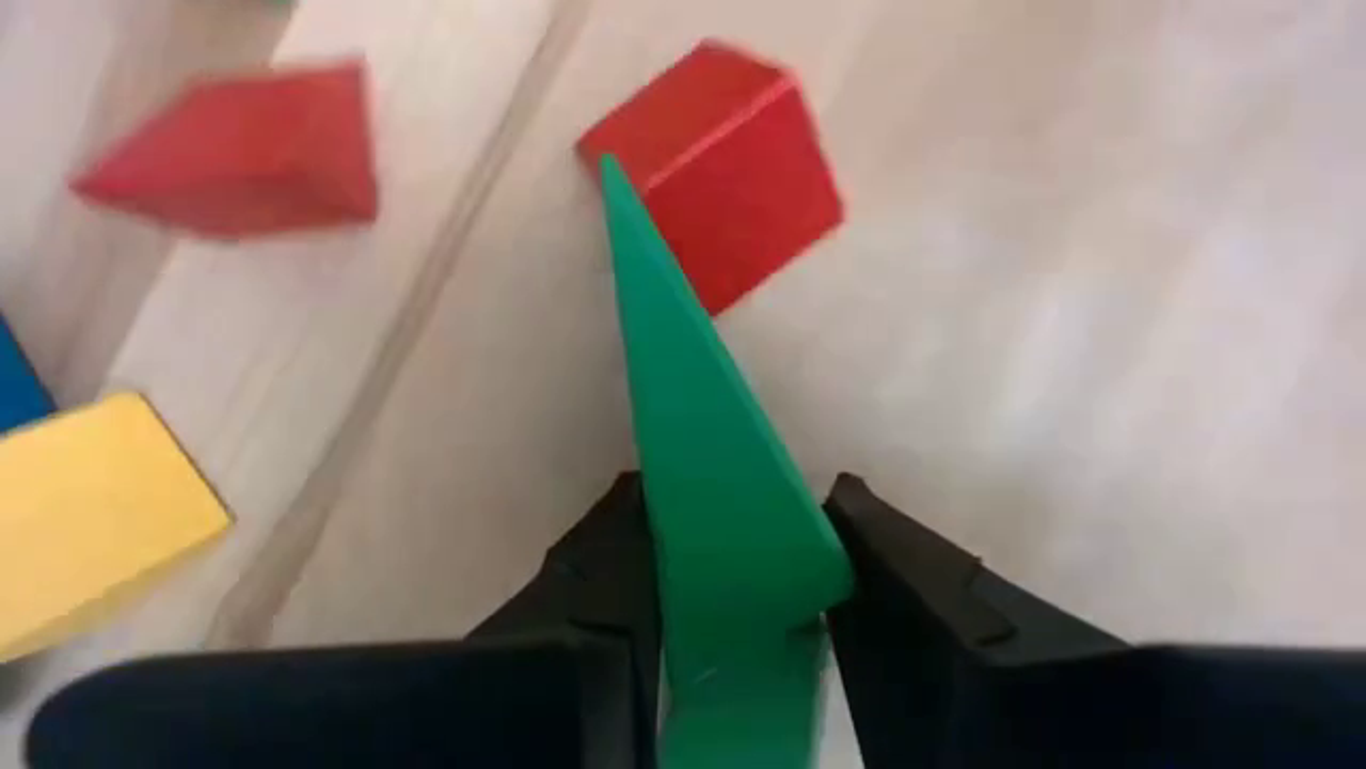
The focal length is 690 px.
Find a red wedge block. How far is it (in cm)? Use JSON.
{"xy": [248, 163], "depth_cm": 10.5}
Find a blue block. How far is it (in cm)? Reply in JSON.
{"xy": [26, 402], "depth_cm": 11.9}
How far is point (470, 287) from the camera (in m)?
0.12
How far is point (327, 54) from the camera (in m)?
0.12
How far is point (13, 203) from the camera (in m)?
0.12
